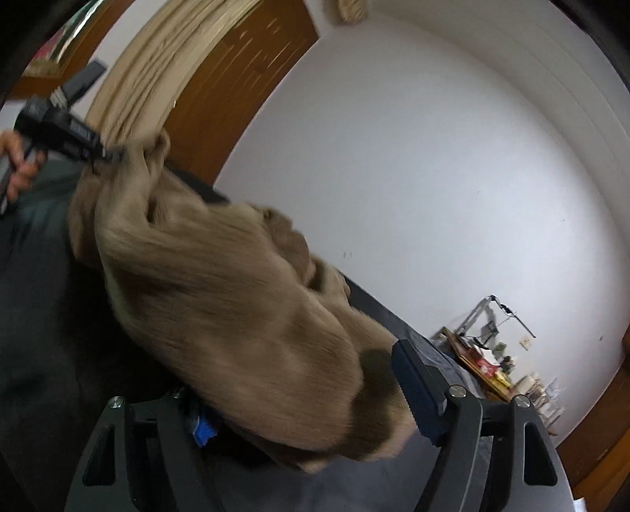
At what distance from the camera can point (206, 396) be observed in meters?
0.06

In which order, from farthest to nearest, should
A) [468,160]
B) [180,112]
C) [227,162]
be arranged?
[227,162], [468,160], [180,112]

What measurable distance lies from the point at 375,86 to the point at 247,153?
1.15m

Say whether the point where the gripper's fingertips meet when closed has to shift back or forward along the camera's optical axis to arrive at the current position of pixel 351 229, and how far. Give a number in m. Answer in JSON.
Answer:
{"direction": "forward", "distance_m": 1.507}

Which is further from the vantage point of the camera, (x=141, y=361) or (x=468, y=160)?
(x=468, y=160)

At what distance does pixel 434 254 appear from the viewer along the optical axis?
5.075 ft

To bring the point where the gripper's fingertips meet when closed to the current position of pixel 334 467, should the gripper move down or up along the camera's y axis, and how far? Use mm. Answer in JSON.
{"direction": "down", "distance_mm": 84}

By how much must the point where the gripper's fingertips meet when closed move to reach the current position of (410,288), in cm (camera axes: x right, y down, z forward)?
(66.8, 4.7, 150.3)

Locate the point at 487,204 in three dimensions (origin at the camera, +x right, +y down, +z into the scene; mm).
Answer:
(1244, -527, 1378)

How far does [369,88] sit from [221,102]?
3.600 feet

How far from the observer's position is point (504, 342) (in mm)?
1516

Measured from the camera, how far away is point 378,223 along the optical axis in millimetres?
1593

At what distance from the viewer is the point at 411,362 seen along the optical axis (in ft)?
0.27

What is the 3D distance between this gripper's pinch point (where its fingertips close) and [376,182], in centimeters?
162.6

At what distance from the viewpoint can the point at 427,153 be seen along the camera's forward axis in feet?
4.65

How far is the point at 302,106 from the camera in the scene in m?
1.53

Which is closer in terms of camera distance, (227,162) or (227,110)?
(227,110)

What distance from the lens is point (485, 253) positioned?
1.45 meters

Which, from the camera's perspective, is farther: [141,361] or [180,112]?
[180,112]

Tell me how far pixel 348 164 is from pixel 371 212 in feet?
1.26

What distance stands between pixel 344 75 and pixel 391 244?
142.3 centimetres

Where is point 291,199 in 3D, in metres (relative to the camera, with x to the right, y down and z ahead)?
(-0.180, -0.561, 1.680)

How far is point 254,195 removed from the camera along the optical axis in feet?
5.67

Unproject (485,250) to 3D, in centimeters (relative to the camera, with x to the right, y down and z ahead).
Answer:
(123.9, -19.6, 144.5)

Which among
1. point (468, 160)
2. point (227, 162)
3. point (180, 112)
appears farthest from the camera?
point (227, 162)

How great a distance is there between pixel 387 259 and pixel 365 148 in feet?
2.66

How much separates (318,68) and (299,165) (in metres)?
0.93
